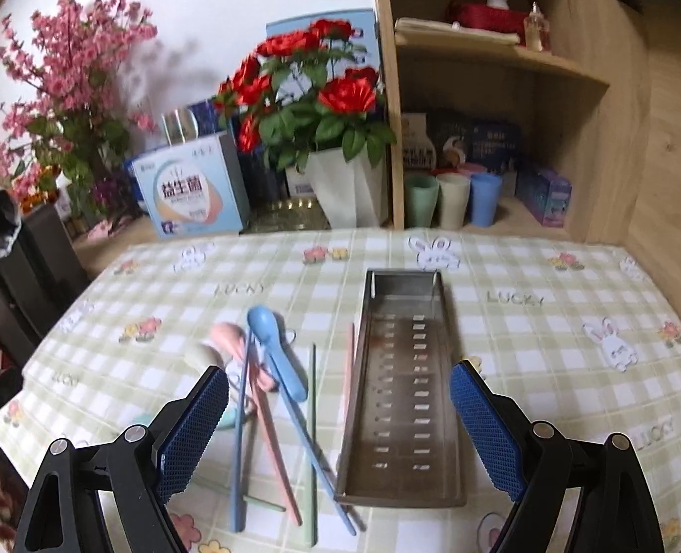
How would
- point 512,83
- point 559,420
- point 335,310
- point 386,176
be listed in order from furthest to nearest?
point 512,83, point 386,176, point 335,310, point 559,420

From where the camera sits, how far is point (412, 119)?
1.993ft

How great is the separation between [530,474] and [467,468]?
8.11 inches

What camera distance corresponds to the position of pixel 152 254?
23.97 inches

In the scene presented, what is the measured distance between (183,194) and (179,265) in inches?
8.39

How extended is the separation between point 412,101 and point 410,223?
38.3 cm

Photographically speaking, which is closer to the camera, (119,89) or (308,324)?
(308,324)

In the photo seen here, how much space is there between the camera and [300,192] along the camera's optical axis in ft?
2.680

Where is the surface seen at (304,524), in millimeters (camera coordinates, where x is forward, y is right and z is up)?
(187, -29, -201)

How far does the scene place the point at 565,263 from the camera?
437mm

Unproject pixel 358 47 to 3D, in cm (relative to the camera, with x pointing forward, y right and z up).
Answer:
(39.7, 3.1, 37.4)

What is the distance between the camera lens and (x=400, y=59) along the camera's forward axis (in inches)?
24.82

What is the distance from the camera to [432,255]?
1.597 feet

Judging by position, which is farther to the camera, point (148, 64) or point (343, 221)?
point (148, 64)

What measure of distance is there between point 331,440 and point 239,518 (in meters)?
0.114

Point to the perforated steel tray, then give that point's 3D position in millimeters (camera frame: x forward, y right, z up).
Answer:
(404,386), at (295, 65, -112)

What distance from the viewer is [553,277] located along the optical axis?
412mm

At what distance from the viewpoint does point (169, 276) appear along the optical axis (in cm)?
51.8
